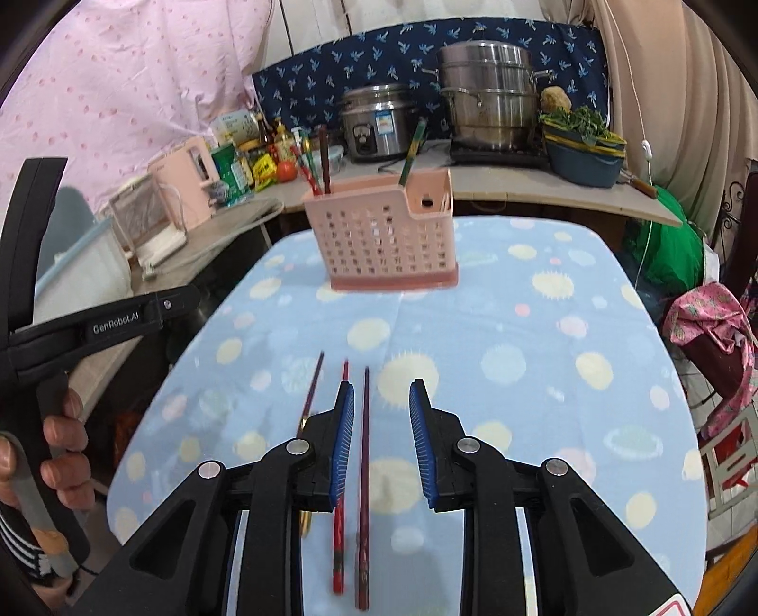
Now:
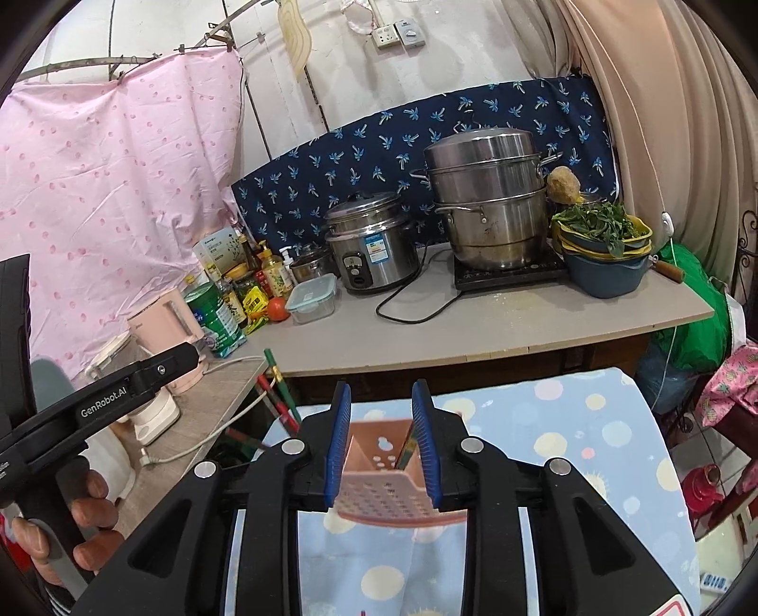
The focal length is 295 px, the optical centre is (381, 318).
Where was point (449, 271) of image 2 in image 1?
[445, 154]
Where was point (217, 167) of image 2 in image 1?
[242, 58]
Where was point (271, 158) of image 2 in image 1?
[294, 53]
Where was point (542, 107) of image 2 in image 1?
[549, 44]
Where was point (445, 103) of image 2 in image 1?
[461, 25]
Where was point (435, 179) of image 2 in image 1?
[442, 73]
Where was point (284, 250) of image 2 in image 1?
[296, 130]
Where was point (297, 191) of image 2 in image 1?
[315, 81]
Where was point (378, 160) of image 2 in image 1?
[394, 62]
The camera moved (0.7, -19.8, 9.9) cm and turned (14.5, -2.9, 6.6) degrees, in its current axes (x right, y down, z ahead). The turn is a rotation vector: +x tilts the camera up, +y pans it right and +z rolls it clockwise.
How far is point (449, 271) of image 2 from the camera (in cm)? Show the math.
Match in image 1: (445, 154)
Lens distortion: too large to triangulate
Depth ≈ 84.1 cm
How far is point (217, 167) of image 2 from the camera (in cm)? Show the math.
Match in image 1: (242, 58)
Lens distortion: too large to triangulate
Depth ≈ 92.5 cm
